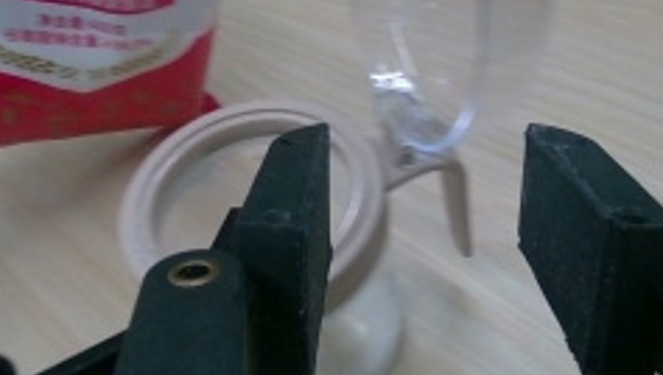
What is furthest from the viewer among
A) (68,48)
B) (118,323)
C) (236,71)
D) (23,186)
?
(236,71)

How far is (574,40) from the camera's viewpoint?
1.112 ft

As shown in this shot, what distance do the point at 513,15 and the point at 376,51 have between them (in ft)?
0.224

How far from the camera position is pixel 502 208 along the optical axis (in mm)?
276

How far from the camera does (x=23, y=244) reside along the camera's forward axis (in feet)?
1.000

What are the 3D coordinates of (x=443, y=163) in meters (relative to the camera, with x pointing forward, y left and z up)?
(0.188, -0.035, 0.008)

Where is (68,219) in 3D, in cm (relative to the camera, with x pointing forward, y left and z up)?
(31.1, 12.9, -1.5)

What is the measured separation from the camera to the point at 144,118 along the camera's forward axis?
0.299 meters

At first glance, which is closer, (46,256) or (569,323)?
(569,323)

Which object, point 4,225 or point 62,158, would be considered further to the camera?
point 62,158

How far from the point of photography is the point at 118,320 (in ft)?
0.888

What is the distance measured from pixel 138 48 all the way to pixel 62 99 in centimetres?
4.2

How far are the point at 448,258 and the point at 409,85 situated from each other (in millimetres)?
109

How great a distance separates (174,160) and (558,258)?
138 mm

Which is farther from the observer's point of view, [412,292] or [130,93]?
[130,93]

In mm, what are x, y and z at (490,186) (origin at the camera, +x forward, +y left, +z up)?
(285, -76, 1)

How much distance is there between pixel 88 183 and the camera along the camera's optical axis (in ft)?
1.063

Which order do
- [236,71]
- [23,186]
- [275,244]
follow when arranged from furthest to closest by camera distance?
[236,71] → [23,186] → [275,244]

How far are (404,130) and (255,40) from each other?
22.7 cm

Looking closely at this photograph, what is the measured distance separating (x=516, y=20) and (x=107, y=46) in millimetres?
183

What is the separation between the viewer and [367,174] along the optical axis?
0.182m

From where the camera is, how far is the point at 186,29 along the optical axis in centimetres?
26.7

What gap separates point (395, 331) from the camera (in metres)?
0.247
